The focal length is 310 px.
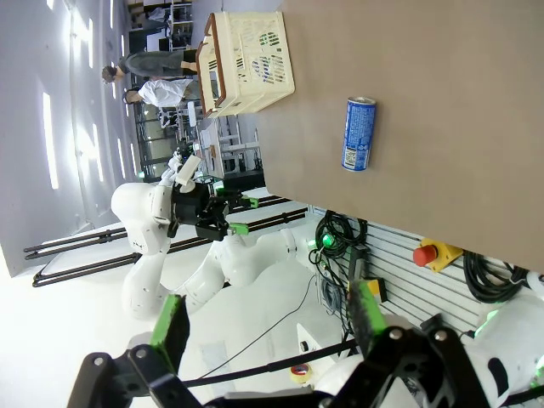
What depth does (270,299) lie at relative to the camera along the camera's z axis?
6.693 feet

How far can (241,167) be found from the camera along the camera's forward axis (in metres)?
4.010

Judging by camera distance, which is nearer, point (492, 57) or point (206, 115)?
point (492, 57)

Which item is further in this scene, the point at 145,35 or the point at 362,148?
the point at 145,35

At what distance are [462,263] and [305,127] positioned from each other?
1.697ft

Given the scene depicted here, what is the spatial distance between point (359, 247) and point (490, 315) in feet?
1.504

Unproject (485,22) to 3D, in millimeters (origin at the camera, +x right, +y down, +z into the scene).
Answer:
(264, -233, 260)

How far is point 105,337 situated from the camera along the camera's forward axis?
5.334ft

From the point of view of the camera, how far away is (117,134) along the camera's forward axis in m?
5.610

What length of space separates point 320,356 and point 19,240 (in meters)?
2.731

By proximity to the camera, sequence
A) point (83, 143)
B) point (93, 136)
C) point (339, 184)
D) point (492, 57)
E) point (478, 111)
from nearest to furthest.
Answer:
point (492, 57), point (478, 111), point (339, 184), point (83, 143), point (93, 136)

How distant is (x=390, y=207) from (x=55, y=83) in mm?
4312

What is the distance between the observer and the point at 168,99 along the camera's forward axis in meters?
3.662

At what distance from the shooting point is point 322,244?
1.023 meters

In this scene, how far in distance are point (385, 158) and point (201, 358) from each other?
6.302 feet

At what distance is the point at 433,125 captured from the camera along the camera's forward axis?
403mm

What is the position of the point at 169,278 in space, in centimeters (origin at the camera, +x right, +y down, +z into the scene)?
(-58.9, 38.9, 165.6)

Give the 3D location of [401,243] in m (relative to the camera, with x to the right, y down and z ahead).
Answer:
(0.327, 0.084, 0.728)

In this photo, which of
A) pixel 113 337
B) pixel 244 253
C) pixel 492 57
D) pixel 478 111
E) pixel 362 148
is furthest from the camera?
pixel 113 337

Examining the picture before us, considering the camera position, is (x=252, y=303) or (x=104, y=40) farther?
(x=104, y=40)

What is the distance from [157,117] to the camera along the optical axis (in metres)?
5.933

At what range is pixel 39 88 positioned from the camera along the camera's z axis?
8.613 ft

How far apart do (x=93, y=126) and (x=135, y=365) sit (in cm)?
554.7
